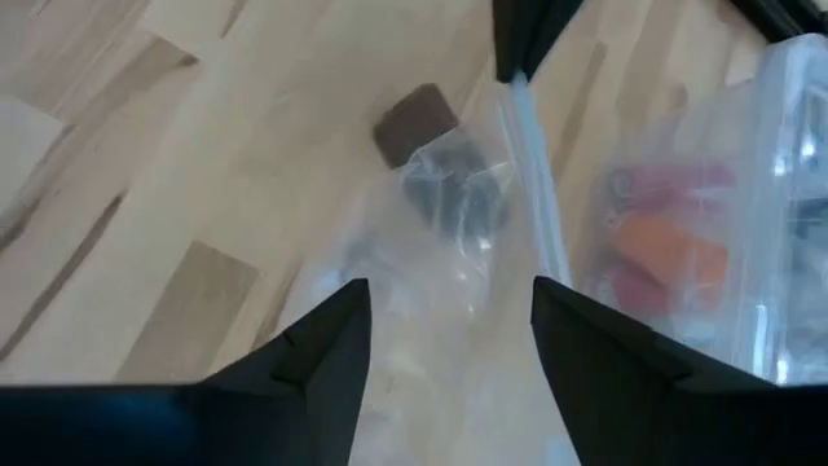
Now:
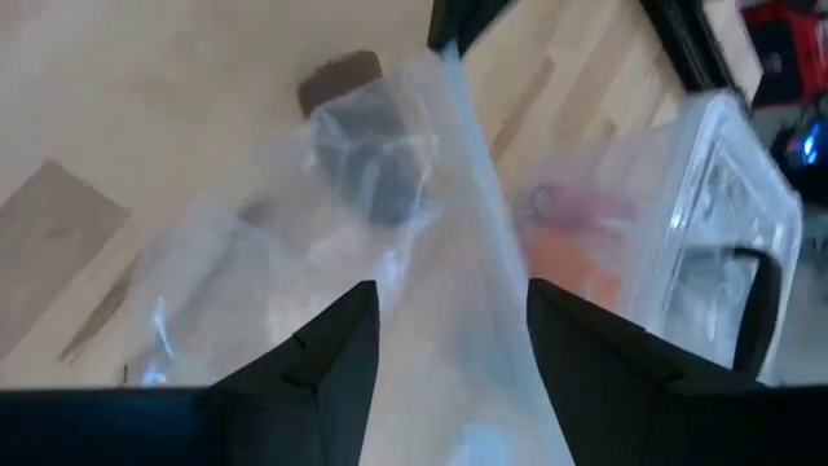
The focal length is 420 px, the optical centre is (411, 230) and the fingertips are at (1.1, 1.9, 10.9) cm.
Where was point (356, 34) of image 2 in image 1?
[416, 69]
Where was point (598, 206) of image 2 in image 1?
[683, 177]
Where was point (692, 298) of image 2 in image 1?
[818, 253]
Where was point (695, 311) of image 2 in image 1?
[823, 266]
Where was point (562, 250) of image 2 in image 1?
[652, 230]
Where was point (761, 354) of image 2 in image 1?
out of view
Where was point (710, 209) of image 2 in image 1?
[819, 154]
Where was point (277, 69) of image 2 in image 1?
[354, 119]
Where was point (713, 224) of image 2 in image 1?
[825, 171]
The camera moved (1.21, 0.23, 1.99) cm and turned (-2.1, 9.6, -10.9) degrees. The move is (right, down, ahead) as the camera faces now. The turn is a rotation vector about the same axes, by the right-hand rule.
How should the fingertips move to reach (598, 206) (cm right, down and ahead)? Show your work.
Same point in image 1: (683, 177)
Lens distortion: small
Corrected for the turn = (683, 177) rotated by (2.1, -9.6, 10.9) degrees = (599, 208)
Disparity in y = 208 − 206 = 2 px, too small to triangulate
Depth ≈ 32.5 cm
Right of the camera = (x − centre x) × depth / focal length = (598 − 411) × 32.5 / 420 = 14.5 cm
Down from the camera = (y − centre y) × depth / focal length = (206 − 230) × 32.5 / 420 = -1.9 cm
Offset = (right, down, depth) − fingertips = (14.5, -1.9, 32.5) − (1.1, 1.9, 10.9) = (13.4, -3.8, 21.6) cm
Is that point where the fingertips would close? no
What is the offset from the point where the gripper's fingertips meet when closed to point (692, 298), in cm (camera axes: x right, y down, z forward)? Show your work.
Same point in image 1: (818, 253)
Lens distortion: small
Corrected for the turn = (818, 253) rotated by (2.1, -9.6, 10.9) degrees = (690, 296)
Disparity in x = 690 − 692 = -2 px, too small to triangulate
Depth ≈ 27.5 cm
Right of the camera ≈ 18.7 cm
Down from the camera ≈ 4.5 cm
Offset = (right, down, depth) − fingertips = (18.7, 4.5, 27.5) − (1.1, 1.9, 10.9) = (17.6, 2.6, 16.6) cm
Is that point where the fingertips would close? no
